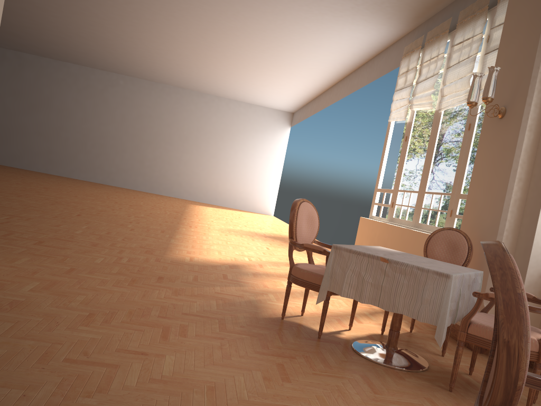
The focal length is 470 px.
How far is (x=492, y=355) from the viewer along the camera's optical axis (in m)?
1.18

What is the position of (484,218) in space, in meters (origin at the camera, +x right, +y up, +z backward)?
(1.77, -0.08, -3.89)

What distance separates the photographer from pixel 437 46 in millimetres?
6418

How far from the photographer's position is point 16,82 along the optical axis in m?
16.4

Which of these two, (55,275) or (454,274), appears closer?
(454,274)

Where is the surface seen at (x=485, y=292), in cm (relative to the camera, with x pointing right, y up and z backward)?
(170, -66, -370)

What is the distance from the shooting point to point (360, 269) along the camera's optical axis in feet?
9.62

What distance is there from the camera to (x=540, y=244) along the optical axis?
350 cm

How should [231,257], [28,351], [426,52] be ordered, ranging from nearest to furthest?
1. [28,351]
2. [231,257]
3. [426,52]

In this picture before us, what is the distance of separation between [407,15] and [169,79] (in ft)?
34.1

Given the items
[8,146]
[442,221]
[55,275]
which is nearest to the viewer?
[55,275]

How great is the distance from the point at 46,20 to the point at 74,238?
28.8 feet

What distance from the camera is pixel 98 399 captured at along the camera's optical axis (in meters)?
1.85

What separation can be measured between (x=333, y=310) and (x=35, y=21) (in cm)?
1156

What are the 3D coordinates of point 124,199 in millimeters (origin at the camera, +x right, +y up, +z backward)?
(-3724, 234, -11988)

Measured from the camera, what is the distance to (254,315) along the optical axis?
11.6 ft

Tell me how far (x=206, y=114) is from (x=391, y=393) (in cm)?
1582

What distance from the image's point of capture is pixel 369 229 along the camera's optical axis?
7.33 metres

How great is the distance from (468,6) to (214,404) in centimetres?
572

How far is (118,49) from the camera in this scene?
13.2 metres

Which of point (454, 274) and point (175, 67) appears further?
point (175, 67)

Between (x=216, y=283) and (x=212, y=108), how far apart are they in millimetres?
13895

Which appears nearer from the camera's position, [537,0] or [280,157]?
[537,0]
